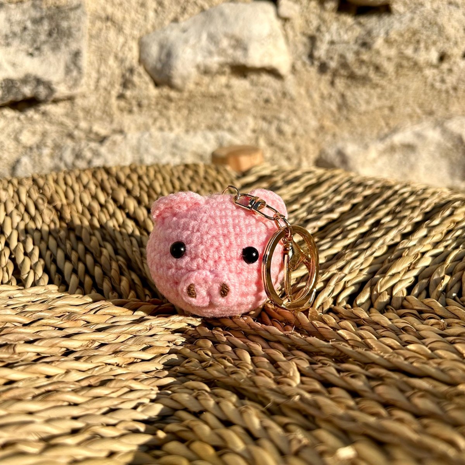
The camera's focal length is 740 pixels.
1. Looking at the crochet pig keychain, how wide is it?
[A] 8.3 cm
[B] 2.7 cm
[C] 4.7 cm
C
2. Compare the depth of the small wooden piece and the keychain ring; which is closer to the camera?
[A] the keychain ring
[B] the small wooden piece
A
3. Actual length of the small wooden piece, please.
2.8 cm
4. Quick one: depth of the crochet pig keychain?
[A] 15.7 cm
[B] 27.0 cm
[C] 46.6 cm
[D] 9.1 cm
B
